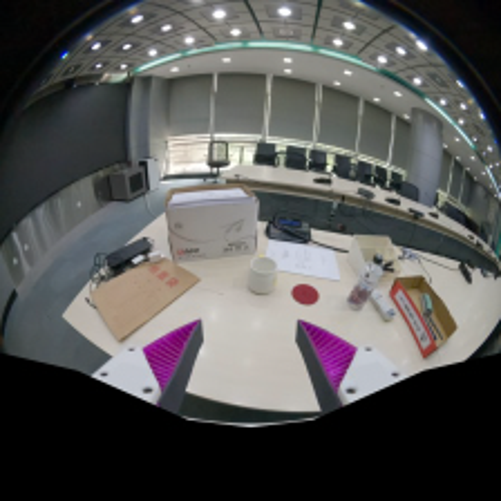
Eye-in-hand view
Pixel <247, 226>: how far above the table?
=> 12.9 centimetres
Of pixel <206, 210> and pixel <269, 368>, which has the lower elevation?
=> Pixel <269, 368>
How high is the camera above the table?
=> 44.1 centimetres
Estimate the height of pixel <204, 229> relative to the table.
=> 12.8 centimetres
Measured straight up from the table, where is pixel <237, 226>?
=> 13.2 centimetres
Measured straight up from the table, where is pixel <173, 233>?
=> 12.4 centimetres
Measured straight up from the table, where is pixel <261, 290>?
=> 1.9 centimetres
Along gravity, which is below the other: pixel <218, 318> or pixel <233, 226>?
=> Pixel <218, 318>
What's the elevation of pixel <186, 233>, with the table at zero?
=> 11.9 centimetres
